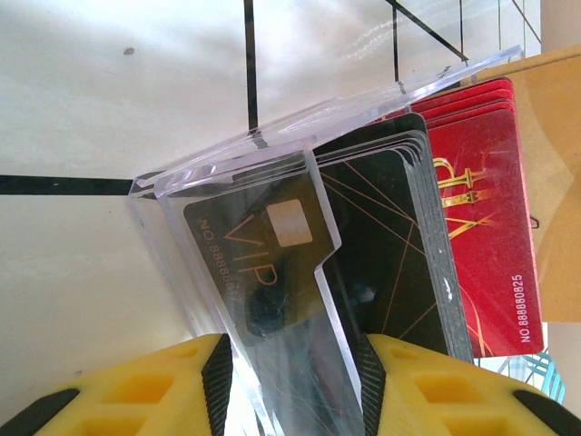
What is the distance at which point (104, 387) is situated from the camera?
0.212 feet

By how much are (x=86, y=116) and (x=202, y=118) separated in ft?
0.104

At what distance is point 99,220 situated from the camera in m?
0.085

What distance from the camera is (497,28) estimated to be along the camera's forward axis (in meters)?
0.322

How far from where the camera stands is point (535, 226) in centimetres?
11.7

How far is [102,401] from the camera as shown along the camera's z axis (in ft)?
0.199

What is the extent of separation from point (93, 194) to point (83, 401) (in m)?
0.045

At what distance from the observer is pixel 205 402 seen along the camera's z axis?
7.2 centimetres

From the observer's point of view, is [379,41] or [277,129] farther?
[379,41]

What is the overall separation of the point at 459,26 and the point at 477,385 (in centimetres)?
27.1

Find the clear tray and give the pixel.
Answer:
(272, 146)

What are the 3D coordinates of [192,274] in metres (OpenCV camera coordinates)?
(-0.027, 0.015, 0.100)

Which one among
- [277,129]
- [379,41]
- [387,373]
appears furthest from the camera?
[379,41]

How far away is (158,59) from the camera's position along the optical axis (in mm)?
96

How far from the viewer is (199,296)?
0.341ft

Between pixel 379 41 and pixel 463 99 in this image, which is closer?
pixel 463 99

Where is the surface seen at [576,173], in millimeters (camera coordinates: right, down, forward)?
(87, -14, 108)

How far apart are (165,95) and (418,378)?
0.300 ft
